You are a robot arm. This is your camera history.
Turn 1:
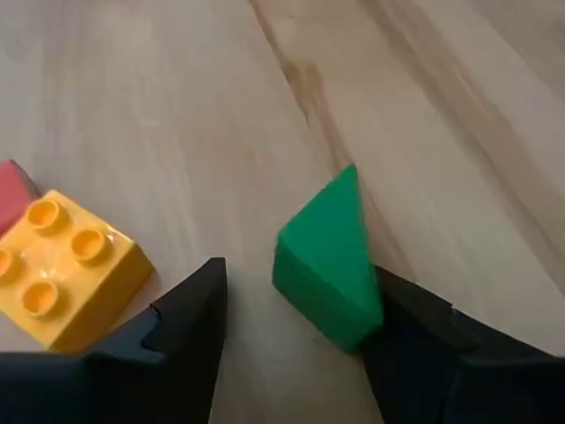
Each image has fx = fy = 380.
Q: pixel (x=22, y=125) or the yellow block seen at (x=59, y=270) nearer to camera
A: The nearer one is the yellow block seen at (x=59, y=270).
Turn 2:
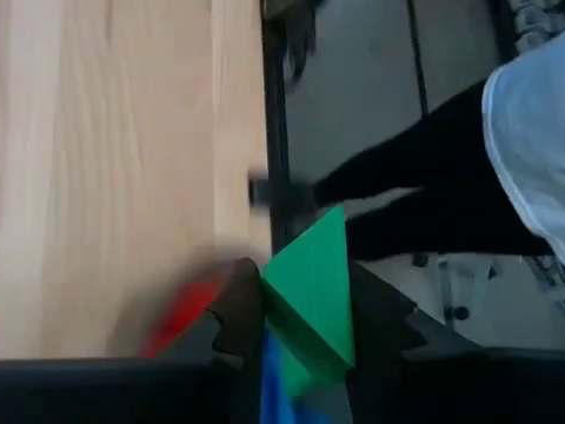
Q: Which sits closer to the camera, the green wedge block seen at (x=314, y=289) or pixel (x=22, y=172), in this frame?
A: The nearer one is the green wedge block seen at (x=314, y=289).
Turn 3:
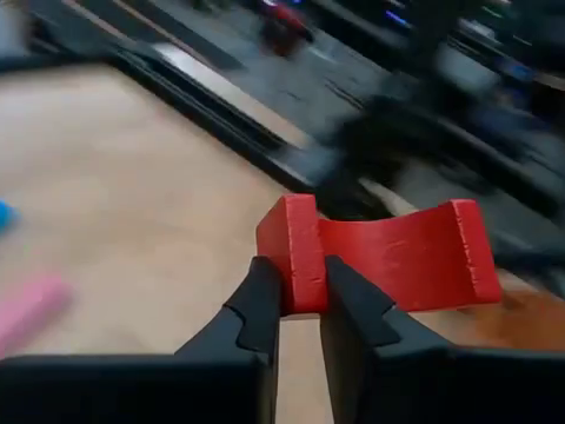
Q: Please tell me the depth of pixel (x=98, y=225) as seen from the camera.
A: It's roughly 0.315 meters from the lens.
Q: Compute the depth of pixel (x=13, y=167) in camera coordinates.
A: Somewhere near 0.318 meters.
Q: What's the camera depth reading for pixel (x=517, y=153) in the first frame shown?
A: 0.139 meters, roughly.
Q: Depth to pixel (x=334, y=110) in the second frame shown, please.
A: Around 1.579 meters.
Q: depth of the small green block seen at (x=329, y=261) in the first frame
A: Looks like 0.089 meters.
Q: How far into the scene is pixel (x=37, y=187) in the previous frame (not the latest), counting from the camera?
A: Maybe 0.179 meters.
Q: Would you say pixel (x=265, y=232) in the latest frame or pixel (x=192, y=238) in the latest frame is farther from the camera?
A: Probably pixel (x=192, y=238) in the latest frame.
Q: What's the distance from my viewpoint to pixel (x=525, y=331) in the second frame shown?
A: Close to 2.069 meters.
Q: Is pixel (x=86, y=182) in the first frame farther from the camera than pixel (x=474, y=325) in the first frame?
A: yes
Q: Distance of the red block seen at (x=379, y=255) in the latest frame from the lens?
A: 0.115 meters, roughly.
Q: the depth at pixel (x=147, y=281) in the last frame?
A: 0.298 meters or so.
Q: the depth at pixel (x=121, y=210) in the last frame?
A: It's 0.341 meters away.
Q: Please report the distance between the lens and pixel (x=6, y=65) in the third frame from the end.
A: About 0.152 meters from the camera.
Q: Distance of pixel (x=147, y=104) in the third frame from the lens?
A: That's 0.497 meters.
